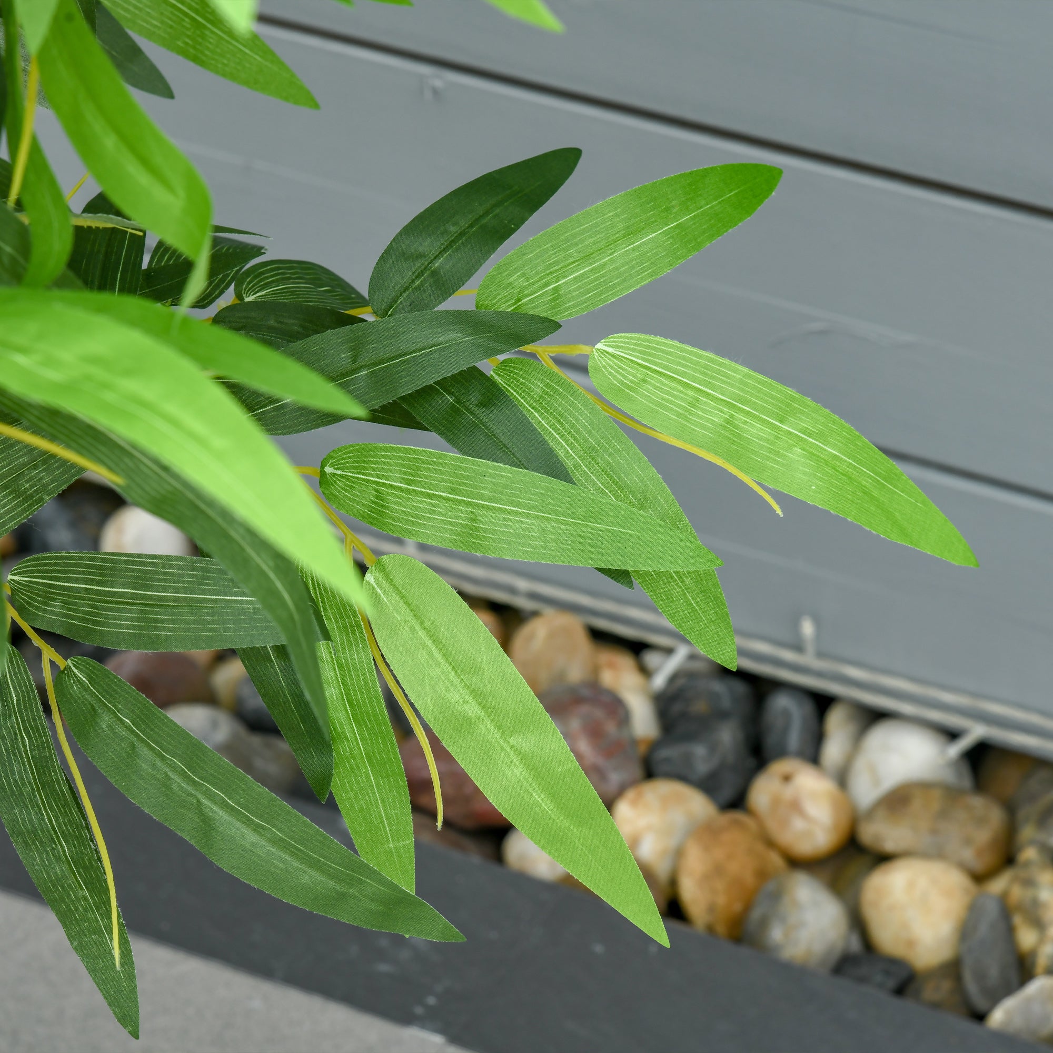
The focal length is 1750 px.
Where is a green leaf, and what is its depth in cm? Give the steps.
Pixel: (229, 810)
Opposite edges: (56, 686), (457, 939)
Span in the image = sqrt((457 - 56)**2 + (939 - 686)**2) = 474 px
Actual span ~ 11.1 cm
Distance from the camera = focal length * actual span / span in the image = 1750 * 11.1 / 474 = 41.0 cm
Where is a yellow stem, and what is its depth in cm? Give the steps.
Pixel: (87, 812)
Opposite edges: (43, 654), (119, 966)
Span in the image = sqrt((119 - 43)**2 + (966 - 654)**2) = 321 px
Actual span ~ 7.4 cm
Distance from the camera = focal length * actual span / span in the image = 1750 * 7.4 / 321 = 40.3 cm
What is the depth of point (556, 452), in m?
0.419
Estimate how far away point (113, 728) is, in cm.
41.1
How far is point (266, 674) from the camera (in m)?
0.417
